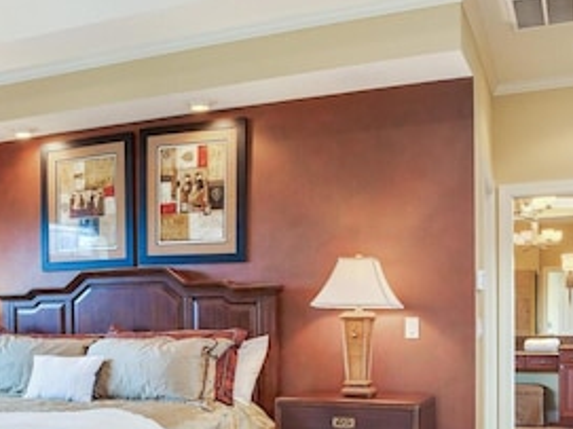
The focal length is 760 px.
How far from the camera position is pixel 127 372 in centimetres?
404

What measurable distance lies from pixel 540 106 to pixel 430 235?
167cm

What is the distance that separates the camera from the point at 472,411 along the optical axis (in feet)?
13.8

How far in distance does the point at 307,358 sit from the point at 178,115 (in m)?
1.74

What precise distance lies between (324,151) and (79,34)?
5.06ft

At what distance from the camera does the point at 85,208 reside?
202 inches

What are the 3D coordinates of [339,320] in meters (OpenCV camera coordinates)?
(0.30, 0.62, 4.47)

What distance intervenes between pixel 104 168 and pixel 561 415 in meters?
6.35

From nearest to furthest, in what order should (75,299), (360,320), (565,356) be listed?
(360,320) < (75,299) < (565,356)

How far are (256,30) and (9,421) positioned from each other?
2.50 meters

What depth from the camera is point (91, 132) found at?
17.0 ft

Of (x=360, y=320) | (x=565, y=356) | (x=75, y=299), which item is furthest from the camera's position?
(x=565, y=356)

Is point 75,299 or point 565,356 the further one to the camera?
point 565,356

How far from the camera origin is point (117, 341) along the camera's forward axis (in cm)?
426

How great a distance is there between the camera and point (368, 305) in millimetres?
4062

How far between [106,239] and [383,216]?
1.84m

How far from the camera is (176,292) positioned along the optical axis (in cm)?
472

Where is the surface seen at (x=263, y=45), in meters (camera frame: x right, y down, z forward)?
(-0.14, -0.90, 4.35)

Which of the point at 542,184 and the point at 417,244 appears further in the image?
the point at 542,184

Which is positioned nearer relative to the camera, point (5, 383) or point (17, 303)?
point (5, 383)

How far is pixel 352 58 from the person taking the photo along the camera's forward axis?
417cm

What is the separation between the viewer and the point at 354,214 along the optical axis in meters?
4.55

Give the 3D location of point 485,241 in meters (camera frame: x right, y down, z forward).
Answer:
(1.23, 0.19, 5.00)
